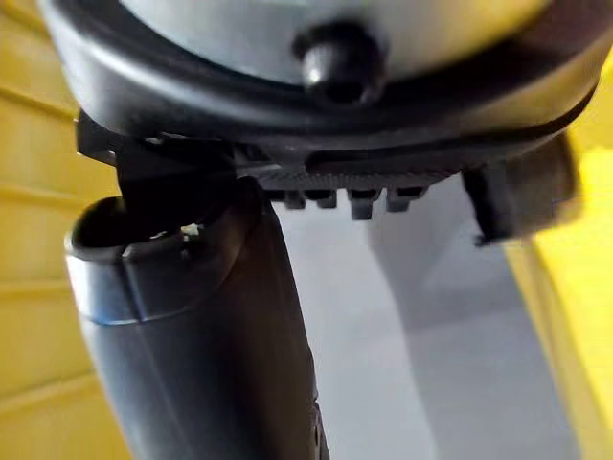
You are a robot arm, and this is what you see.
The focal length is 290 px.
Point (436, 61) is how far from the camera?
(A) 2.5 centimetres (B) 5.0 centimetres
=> (B)
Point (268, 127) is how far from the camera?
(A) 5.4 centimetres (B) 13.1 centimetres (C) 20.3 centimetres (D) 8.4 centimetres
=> (A)
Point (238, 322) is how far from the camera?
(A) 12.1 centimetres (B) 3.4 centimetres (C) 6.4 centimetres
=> (C)
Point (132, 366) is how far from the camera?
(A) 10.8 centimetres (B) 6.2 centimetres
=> (B)
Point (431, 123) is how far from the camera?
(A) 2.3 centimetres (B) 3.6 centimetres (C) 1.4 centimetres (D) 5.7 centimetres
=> (D)
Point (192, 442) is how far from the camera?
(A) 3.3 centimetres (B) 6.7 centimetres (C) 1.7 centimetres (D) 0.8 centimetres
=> (B)
